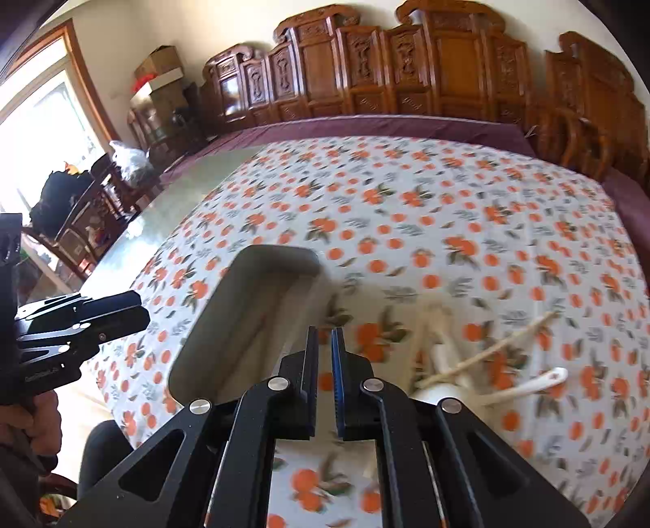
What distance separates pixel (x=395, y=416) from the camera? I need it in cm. 6.5 cm
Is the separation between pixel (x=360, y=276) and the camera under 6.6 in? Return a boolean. false
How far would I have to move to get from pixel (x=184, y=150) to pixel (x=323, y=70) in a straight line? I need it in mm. 1151 mm
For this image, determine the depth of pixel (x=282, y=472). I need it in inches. 7.2 in
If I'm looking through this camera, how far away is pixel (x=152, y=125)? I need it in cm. 133.4 cm
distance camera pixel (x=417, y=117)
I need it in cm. 90.9 cm
